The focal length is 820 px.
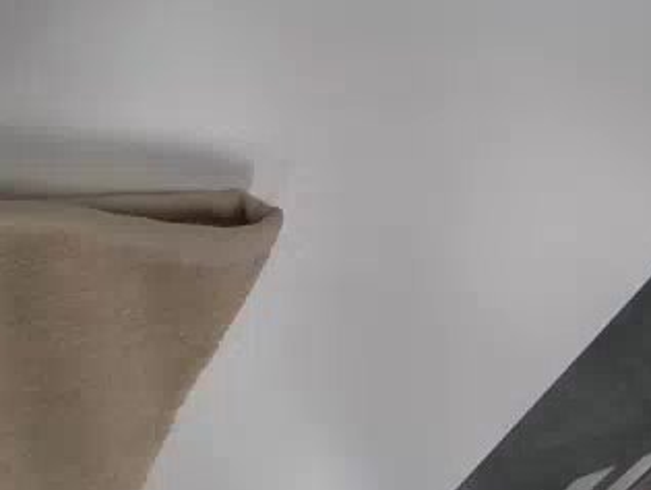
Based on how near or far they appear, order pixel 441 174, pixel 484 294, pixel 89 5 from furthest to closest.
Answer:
pixel 484 294 → pixel 441 174 → pixel 89 5

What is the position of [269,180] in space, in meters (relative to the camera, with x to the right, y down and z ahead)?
(-0.021, -0.024, 0.306)

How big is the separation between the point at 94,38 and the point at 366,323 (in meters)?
0.251

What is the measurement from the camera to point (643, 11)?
35.8 cm

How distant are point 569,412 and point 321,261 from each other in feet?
13.468

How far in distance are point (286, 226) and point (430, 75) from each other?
8.3cm

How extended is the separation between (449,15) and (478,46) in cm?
2.7

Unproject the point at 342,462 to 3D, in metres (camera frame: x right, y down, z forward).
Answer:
(0.010, 0.143, 0.553)

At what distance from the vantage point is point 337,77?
28.5 cm

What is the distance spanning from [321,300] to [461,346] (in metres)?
0.159

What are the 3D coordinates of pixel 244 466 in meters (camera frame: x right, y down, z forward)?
(-0.048, 0.128, 0.481)

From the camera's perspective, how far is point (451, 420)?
1.994ft

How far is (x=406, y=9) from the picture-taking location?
27.8 centimetres

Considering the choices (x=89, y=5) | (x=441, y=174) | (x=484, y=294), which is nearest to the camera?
(x=89, y=5)

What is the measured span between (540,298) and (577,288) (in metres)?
0.034

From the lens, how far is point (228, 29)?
9.57 inches

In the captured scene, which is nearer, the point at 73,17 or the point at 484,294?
the point at 73,17

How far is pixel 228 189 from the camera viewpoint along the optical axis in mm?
298

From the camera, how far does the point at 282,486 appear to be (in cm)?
53.3

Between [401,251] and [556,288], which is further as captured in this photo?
[556,288]

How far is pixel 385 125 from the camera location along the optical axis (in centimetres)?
31.9

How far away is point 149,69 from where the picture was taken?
9.35 inches

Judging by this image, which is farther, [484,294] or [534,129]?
[484,294]
